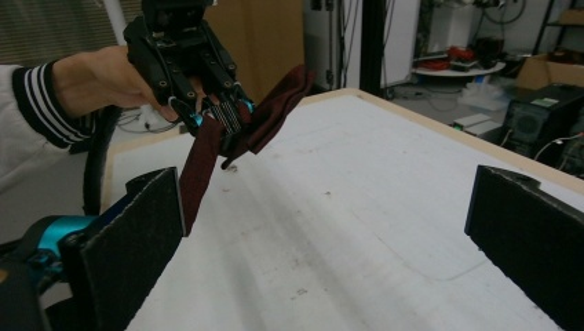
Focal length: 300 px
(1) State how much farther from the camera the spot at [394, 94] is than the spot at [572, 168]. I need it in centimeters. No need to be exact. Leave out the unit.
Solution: 124
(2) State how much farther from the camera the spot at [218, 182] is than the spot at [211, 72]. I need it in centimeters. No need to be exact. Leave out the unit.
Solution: 18
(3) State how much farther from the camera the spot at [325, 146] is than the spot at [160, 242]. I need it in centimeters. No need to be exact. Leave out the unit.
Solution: 41
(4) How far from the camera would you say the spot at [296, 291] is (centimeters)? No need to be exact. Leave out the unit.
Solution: 27
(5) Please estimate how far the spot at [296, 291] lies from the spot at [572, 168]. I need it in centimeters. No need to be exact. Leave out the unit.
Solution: 175
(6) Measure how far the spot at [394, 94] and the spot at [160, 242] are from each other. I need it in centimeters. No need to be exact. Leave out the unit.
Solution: 281
